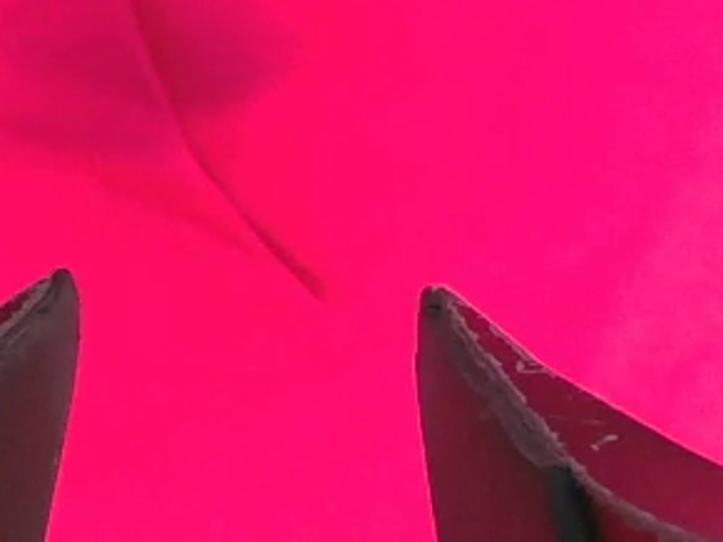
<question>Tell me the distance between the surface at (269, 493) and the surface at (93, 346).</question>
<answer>0.073 meters</answer>
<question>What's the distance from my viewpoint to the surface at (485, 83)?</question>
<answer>0.261 meters</answer>
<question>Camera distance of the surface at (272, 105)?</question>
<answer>0.234 meters</answer>
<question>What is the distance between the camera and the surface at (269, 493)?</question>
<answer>0.276 meters</answer>
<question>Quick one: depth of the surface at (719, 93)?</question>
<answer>0.303 meters</answer>
